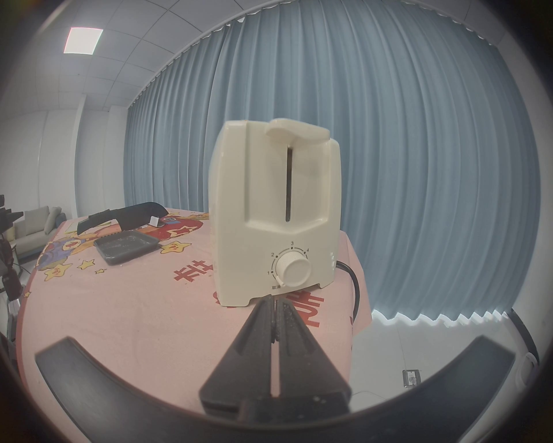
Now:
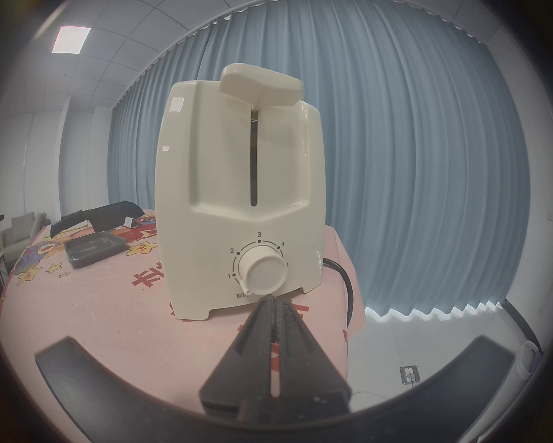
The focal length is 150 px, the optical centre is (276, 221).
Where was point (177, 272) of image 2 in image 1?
[229, 270]
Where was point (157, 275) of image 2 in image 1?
[196, 272]
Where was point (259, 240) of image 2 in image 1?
[292, 247]
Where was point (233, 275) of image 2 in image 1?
[271, 272]
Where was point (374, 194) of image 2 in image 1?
[386, 199]
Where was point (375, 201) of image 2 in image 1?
[387, 206]
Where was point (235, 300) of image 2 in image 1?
[271, 291]
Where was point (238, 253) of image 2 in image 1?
[276, 256]
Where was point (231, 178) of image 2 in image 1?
[275, 203]
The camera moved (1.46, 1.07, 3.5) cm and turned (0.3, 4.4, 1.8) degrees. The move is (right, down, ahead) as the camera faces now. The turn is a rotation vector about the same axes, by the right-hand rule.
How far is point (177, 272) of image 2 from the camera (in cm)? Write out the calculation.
In image 1: (229, 270)
Lens distortion: too large to triangulate
Estimated depth ~ 7.9 cm
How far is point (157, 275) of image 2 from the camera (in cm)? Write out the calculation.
In image 1: (196, 272)
Lens distortion: too large to triangulate
Estimated depth ~ 13.2 cm
